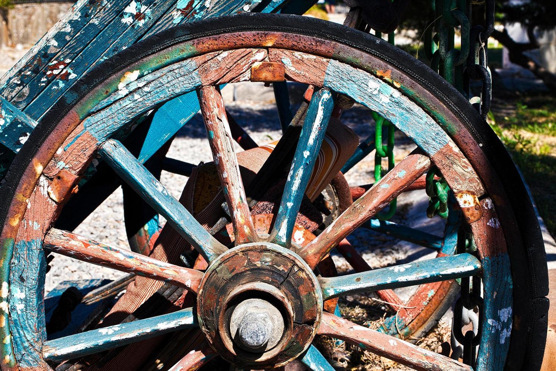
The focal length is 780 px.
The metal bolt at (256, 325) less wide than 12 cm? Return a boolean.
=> true
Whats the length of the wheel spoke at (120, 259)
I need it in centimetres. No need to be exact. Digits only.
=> 25
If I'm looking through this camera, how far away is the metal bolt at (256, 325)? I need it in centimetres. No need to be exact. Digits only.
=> 113
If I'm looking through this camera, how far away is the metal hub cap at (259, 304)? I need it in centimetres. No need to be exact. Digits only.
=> 117
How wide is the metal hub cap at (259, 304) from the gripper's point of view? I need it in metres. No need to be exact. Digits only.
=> 0.19
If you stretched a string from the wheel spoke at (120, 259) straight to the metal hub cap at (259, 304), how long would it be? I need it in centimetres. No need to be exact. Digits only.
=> 23
